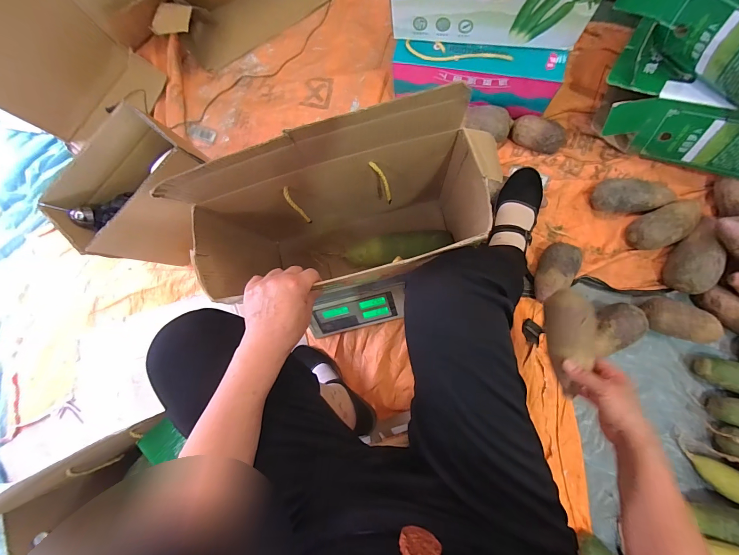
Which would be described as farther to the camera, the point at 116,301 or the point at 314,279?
the point at 116,301

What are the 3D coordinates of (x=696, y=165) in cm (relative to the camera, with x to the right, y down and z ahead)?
(65.4, -22.5, 62.9)

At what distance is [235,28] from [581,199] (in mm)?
1016

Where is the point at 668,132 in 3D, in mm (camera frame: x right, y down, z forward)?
(571, -278, 602)

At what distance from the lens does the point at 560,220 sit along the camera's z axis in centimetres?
71.1

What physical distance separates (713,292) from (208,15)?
1.35 metres

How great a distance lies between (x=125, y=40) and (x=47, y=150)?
392 mm

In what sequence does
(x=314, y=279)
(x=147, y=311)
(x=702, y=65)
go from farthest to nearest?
(x=147, y=311)
(x=702, y=65)
(x=314, y=279)

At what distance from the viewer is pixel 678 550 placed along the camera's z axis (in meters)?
0.30

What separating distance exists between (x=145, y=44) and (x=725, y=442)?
1662 millimetres

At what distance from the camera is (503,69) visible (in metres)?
0.63

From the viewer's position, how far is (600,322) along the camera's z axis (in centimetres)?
62.1

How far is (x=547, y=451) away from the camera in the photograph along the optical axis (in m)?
0.66

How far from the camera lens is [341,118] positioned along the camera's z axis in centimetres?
30.0

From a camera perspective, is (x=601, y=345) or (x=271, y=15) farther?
(x=271, y=15)

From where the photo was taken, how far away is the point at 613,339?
603 millimetres

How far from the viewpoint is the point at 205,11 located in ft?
2.75

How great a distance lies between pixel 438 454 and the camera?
1.134 feet

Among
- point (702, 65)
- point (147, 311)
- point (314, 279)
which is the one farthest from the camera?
point (147, 311)

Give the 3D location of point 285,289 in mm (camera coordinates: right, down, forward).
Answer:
(-94, 13, 353)

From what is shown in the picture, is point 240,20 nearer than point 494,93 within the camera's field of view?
No

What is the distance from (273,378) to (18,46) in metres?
1.05

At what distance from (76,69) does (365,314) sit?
102.1 cm
